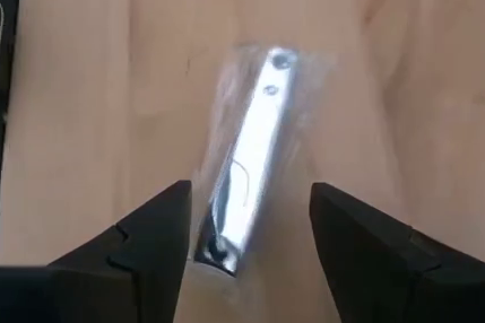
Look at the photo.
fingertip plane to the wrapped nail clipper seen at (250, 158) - 17 mm
